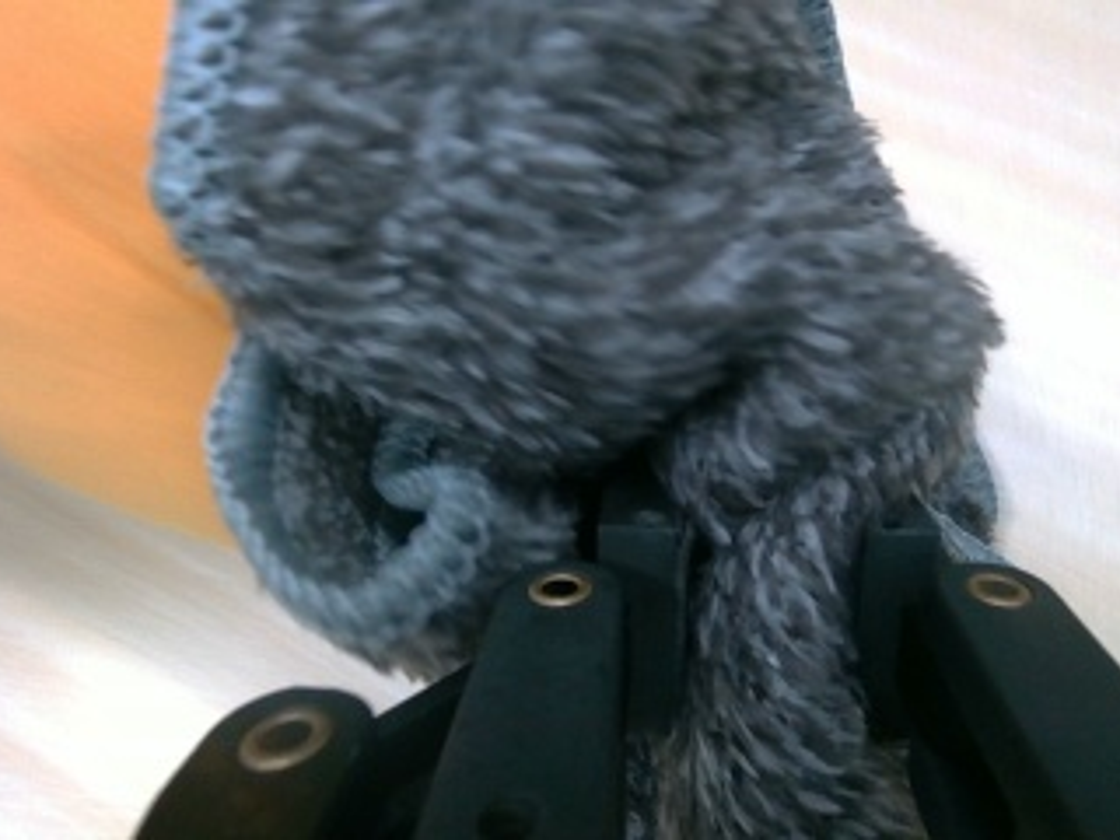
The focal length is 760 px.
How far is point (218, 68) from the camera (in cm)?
6.7
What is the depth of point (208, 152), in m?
0.067
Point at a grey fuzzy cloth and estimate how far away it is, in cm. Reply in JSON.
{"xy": [533, 211], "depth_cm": 6.8}
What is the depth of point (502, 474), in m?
0.081
